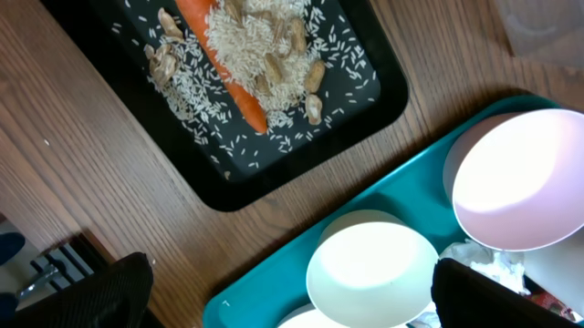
**Question:** What is the current distance between the fingertips and the shallow black rectangular tray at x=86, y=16 in meters? Answer in JSON.
**Answer:** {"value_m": 0.257}

**Question:** Need the left-right offset of the white bowl at x=370, y=273 wrt the fingertips. I need it in meters. Answer in JSON. Count left as positive.
**Answer:** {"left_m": -0.080}

**Question:** How far up or down in the gripper frame must the TCP shift to be aligned with the white bowl at x=370, y=273 in meters? Answer in JSON. Positive means up.
**Answer:** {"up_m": -0.165}

**Question:** what's the forward distance to the white bowl at x=370, y=273 from the fingertips along the gripper's pointing direction
I need it in meters. Answer in JSON.
**Answer:** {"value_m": 0.156}

